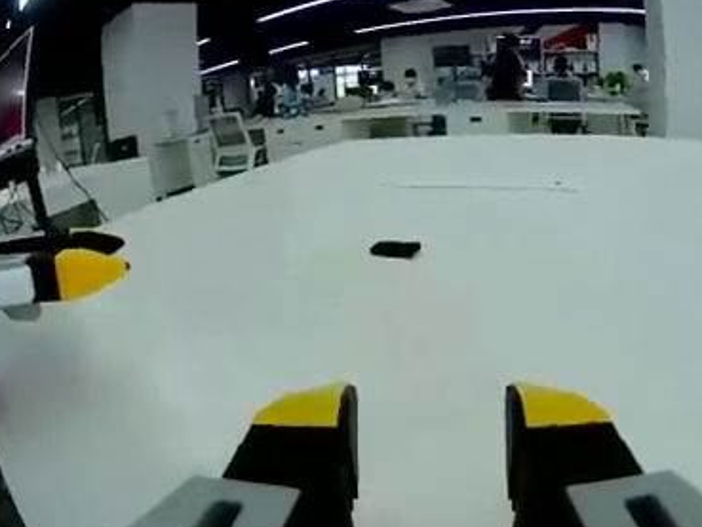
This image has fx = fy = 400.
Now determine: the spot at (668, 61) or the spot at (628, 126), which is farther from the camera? The spot at (628, 126) is more distant.
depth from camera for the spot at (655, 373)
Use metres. It's about 0.159 m away.
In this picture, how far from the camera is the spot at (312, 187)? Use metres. Its depth is about 0.723 m.
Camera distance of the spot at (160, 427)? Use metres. Depth: 0.185 m.
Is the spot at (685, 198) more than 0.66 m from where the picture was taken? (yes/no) No
